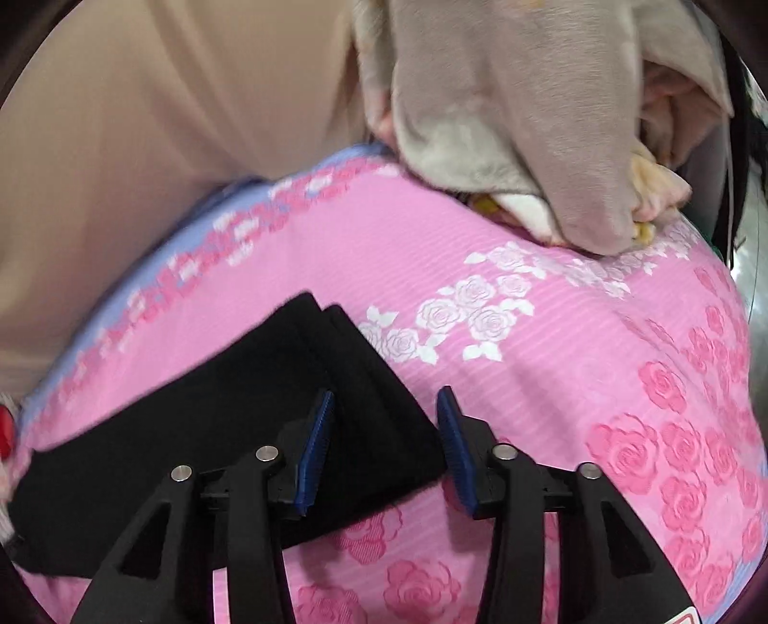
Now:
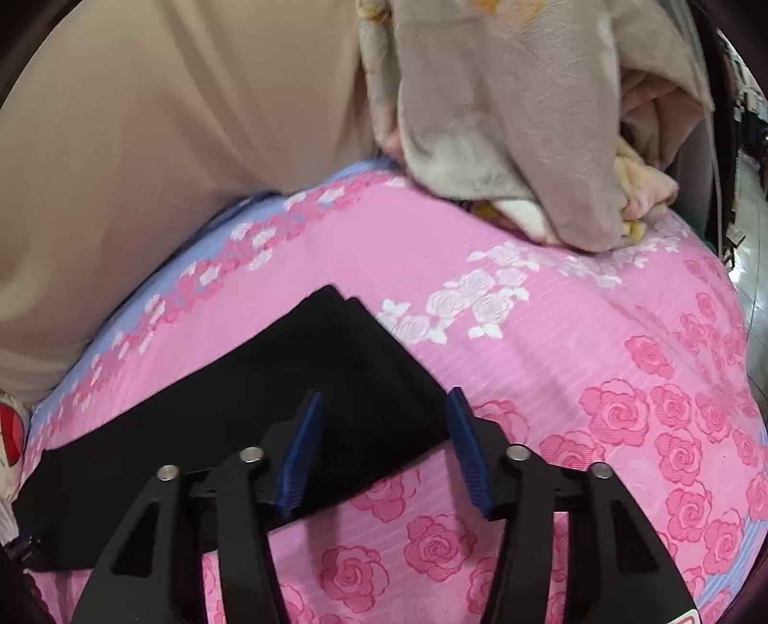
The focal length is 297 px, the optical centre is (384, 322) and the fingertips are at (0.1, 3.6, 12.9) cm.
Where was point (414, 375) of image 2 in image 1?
[400, 401]
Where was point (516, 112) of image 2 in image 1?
[523, 98]
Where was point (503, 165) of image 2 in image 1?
[506, 155]
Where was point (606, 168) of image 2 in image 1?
[621, 166]
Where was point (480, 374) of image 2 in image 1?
[476, 403]
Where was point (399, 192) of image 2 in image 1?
[391, 181]
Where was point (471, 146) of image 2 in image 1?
[471, 134]
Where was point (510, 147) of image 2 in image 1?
[514, 137]
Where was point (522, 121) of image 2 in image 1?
[530, 108]
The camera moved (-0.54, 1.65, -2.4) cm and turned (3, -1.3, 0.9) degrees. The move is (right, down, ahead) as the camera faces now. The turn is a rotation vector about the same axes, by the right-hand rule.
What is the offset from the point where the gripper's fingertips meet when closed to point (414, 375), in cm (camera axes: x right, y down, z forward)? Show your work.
Same point in image 1: (400, 401)
Lens distortion: small
With the camera's turn undone = (400, 401) rotated by (-3, 1.3, -0.9) degrees = (408, 418)
Shift in y = 418 - 375 = 43 px
Pixels from centre = 418 - 322 = 96 px
Depth = (focal length · move down - pixels from centre · move ahead) / shift = (297 · 1.65 - 96 · (-2.4)) / 43 = (490.05 - (-230.4)) / 43 = 720.45 / 43 = 16.8 cm
Right of the camera = (x - centre x) · depth / focal length = (414 - 384) · 16.8 / 297 = 1.7 cm
Down from the camera = (y - centre y) · depth / focal length = (375 - 322) · 16.8 / 297 = 3.0 cm
From the fingertips = (right, down, depth) - fingertips = (1.7, 3.0, 16.8) - (0.1, 3.6, 12.9) = (1.6, -0.6, 3.9) cm
Would the fingertips close on that exact spot? no
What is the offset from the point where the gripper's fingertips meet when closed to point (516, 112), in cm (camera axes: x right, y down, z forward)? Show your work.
Same point in image 1: (523, 98)
Lens distortion: too large to triangulate
Estimated depth ≈ 19.7 cm
Right of the camera ≈ 11.8 cm
Down from the camera ≈ -18.9 cm
From the fingertips = (right, down, depth) - fingertips = (11.8, -18.9, 19.7) - (0.1, 3.6, 12.9) = (11.7, -22.5, 6.8) cm
Would the fingertips close on that exact spot? no
